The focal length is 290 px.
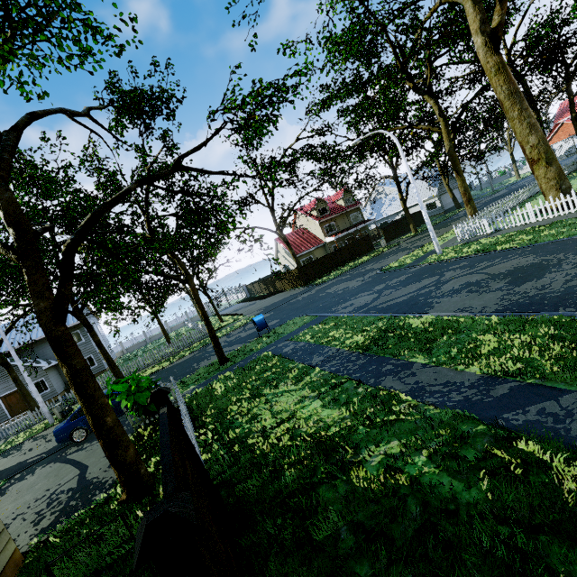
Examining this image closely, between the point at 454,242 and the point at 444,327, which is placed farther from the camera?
the point at 454,242

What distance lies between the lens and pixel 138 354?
34719 millimetres

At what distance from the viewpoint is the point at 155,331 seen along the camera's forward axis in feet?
226

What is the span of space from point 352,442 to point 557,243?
39.5ft

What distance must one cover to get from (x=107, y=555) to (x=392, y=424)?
18.6 feet

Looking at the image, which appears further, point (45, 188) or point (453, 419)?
point (45, 188)

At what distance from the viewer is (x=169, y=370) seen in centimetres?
1994

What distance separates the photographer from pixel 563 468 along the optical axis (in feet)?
11.1

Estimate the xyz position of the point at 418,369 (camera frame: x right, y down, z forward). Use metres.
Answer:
(3.11, 1.93, 6.89)

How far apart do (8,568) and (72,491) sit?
2600 mm

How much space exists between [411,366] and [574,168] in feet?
113

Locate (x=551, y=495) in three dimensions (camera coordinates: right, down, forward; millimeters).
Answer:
(2985, 2350, 3277)

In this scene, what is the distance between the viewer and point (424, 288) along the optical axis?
13055 mm

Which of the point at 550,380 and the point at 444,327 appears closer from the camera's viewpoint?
the point at 550,380

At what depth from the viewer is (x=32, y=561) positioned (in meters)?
6.10

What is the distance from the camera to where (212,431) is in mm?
8070

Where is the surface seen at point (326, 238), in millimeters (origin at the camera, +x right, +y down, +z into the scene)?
(5296, -6916, 39875)

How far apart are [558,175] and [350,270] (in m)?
16.9

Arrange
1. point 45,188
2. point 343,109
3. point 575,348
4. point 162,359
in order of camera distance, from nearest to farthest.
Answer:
point 575,348 < point 45,188 < point 162,359 < point 343,109

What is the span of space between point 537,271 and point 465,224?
33.6ft

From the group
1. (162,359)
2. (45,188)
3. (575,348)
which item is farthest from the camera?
(162,359)

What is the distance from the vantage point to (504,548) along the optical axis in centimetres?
297

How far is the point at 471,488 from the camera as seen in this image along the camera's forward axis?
3701 millimetres
